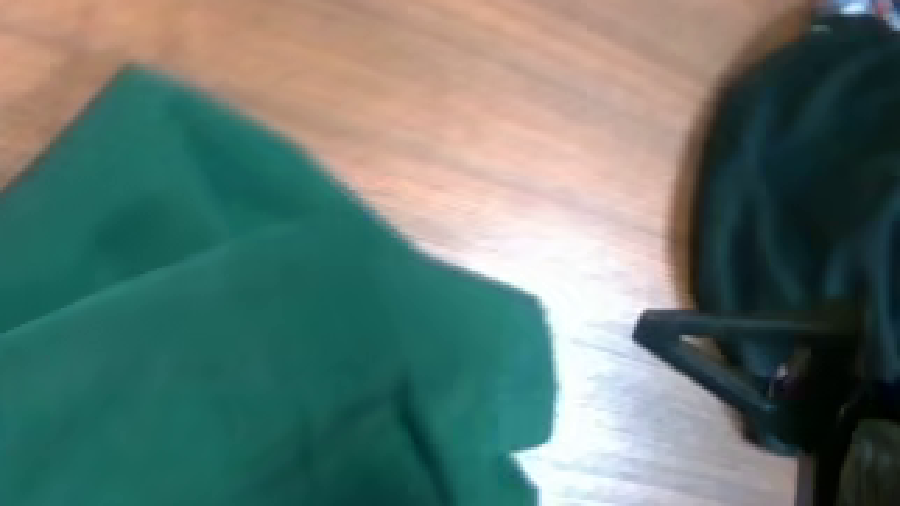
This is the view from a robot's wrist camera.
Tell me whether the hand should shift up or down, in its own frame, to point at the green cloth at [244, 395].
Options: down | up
down

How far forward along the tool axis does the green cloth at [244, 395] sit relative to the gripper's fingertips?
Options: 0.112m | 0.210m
0.210m

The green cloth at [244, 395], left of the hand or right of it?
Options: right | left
left

